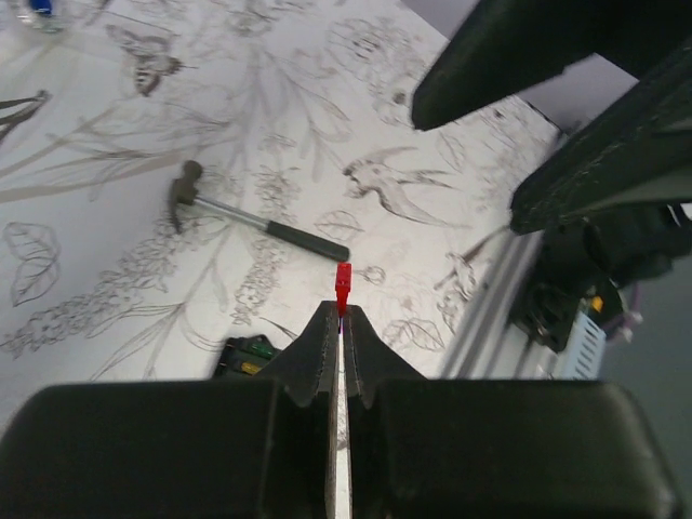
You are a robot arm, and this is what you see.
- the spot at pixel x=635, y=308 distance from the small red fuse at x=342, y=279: 51.4 cm
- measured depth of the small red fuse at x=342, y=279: 14.2 cm
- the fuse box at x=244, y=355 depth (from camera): 31.1 cm
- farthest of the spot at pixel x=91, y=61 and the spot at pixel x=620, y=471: the spot at pixel x=91, y=61
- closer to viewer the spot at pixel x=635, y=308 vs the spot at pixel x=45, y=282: the spot at pixel x=45, y=282
